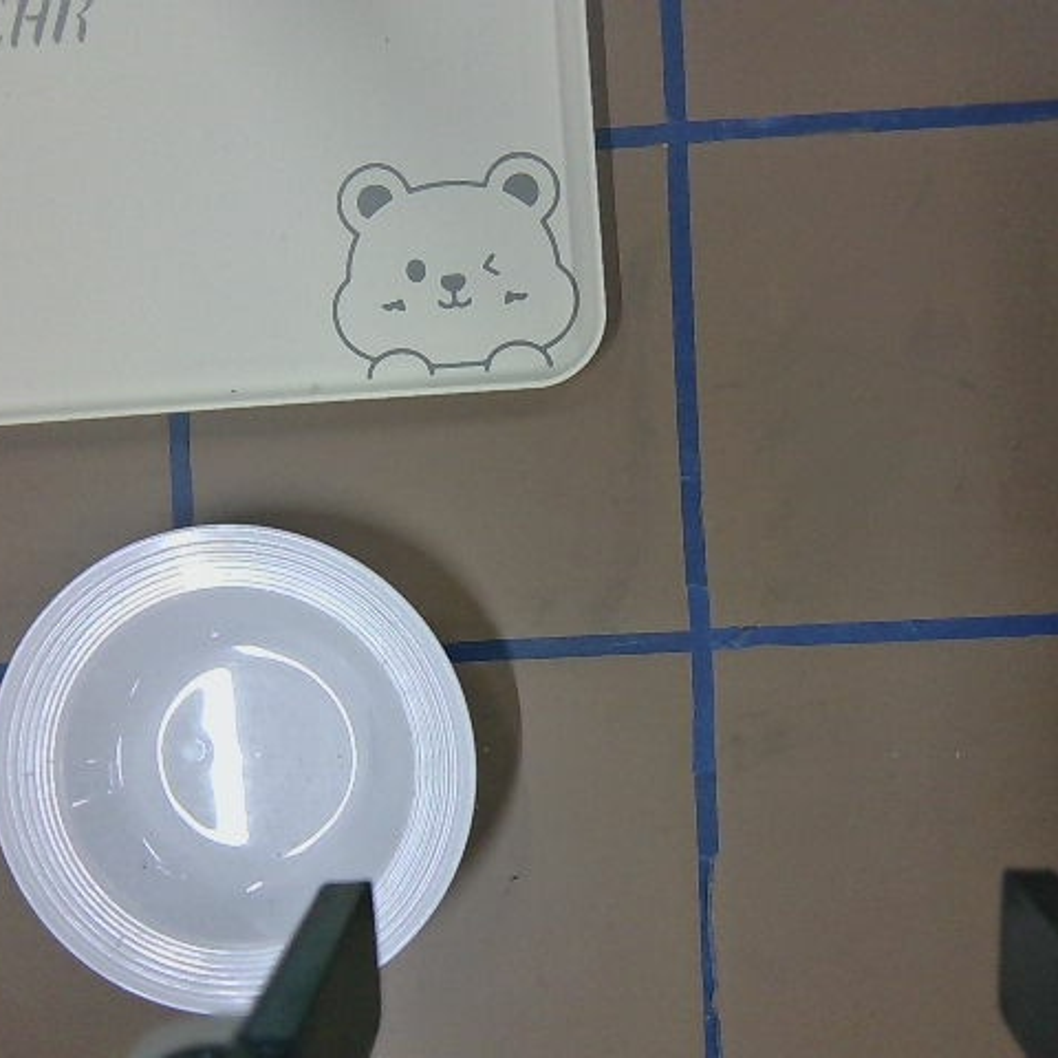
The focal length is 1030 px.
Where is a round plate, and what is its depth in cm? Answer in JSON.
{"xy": [232, 732], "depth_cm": 48.5}
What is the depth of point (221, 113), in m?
0.483
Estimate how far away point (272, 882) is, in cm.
48.3
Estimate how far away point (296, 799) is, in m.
0.486
